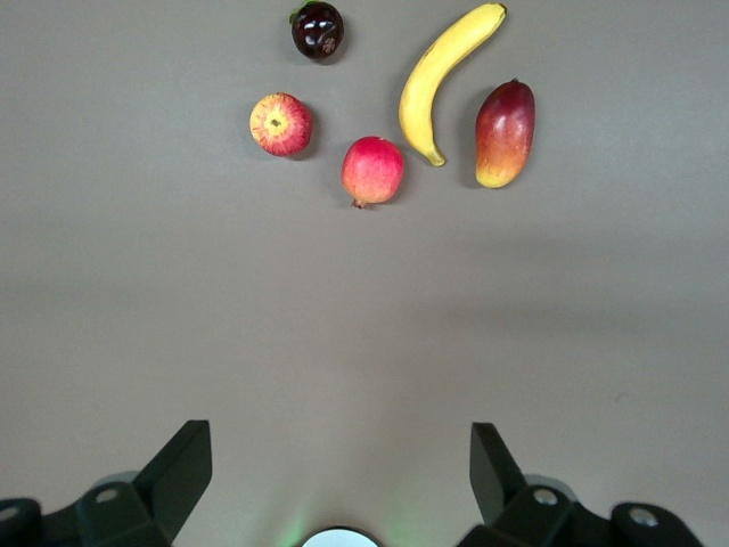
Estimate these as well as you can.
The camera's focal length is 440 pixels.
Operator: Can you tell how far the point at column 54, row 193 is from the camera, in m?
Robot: 0.607 metres.
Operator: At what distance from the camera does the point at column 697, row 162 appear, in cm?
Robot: 54.6 centimetres.
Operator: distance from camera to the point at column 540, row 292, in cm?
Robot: 59.7 centimetres.
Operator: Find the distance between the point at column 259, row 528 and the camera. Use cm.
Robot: 71.4 centimetres.
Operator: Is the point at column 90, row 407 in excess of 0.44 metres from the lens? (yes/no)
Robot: Yes.
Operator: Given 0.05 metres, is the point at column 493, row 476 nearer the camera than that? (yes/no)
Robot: No.
